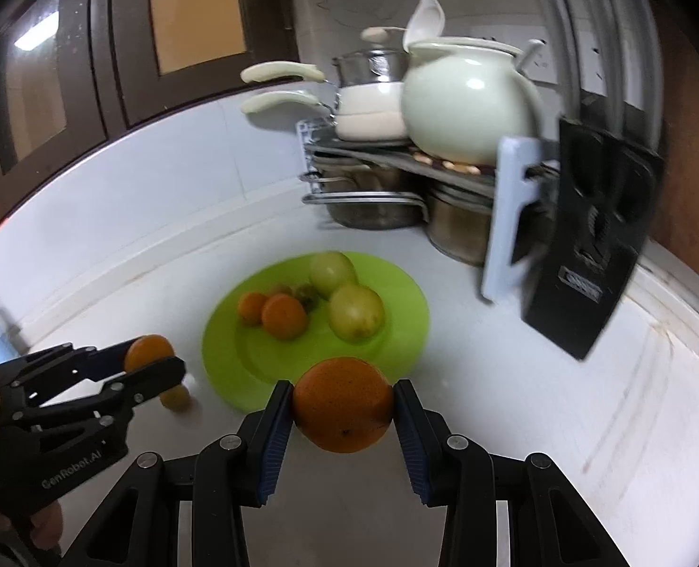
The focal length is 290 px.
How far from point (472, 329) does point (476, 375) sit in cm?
5.4

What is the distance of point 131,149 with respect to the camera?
0.34 m

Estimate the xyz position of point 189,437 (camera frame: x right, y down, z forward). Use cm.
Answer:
(-13.5, 12.7, 19.3)

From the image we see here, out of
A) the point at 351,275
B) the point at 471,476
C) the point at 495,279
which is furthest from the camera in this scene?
the point at 351,275

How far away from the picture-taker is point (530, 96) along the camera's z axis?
0.611ft

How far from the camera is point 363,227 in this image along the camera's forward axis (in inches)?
17.38

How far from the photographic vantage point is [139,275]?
0.43 meters

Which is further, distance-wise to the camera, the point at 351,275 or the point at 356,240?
the point at 356,240

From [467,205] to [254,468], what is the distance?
308 millimetres

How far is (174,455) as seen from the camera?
0.18 m

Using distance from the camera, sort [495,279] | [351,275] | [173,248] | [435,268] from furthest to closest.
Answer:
1. [173,248]
2. [435,268]
3. [351,275]
4. [495,279]

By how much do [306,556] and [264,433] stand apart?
13.2cm

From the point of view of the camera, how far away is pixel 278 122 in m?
0.46

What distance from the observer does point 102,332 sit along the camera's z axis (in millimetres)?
322

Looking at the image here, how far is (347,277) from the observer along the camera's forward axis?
0.964ft

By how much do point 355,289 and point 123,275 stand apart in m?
0.45

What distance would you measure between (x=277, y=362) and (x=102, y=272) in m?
0.42

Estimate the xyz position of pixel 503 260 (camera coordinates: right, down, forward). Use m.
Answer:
(0.140, -0.023, 0.239)

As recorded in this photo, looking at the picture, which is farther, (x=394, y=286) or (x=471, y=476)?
(x=394, y=286)

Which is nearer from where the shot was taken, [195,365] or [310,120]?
[195,365]

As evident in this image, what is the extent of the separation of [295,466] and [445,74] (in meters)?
0.34

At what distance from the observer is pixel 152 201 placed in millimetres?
410

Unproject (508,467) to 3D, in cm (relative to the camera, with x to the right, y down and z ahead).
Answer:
(4.6, 5.1, 6.2)
